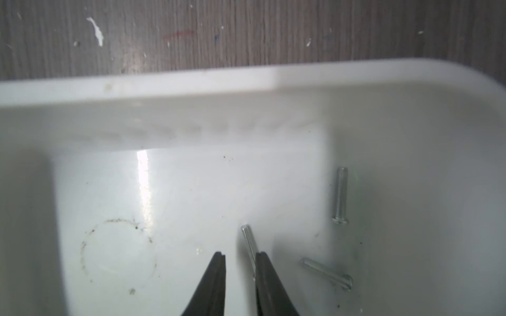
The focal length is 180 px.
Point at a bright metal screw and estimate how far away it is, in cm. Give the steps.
Pixel: (340, 218)
Edges: (339, 167), (340, 224)
Apparent span = sqrt((340 - 339)^2 + (224 - 167)^2) = 57 px
Physical span ≈ 3.4 cm
Distance = focal length * physical span / apparent span = 180 * 3.4 / 57 = 10.7 cm
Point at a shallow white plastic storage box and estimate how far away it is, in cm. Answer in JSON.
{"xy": [141, 165], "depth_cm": 10.6}
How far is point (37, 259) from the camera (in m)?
0.109
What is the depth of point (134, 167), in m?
0.106
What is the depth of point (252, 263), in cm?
11.5
